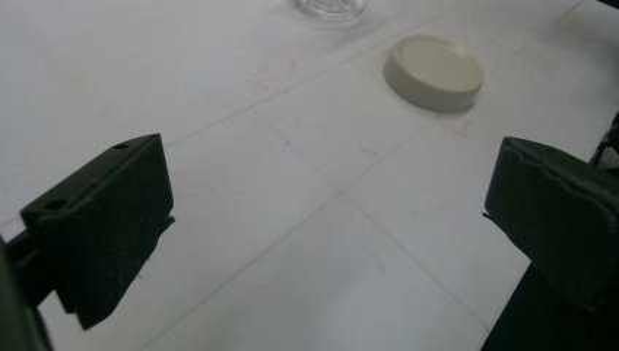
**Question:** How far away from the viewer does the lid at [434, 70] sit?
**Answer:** The depth is 26.2 cm.

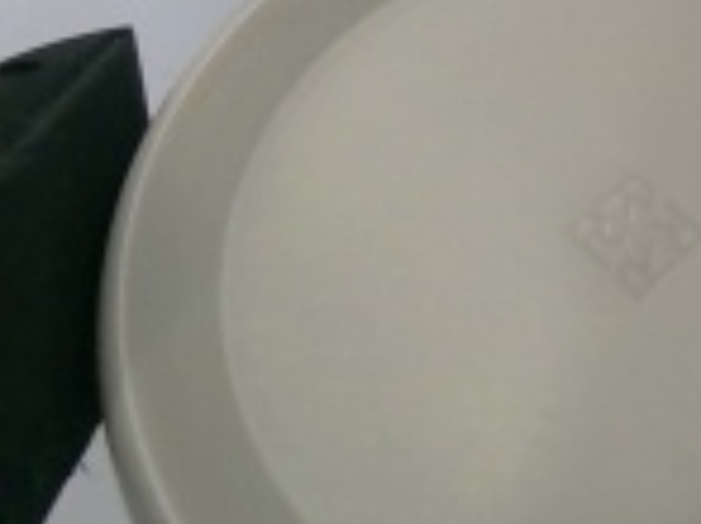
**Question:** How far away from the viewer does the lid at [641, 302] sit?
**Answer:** The depth is 7.8 cm.

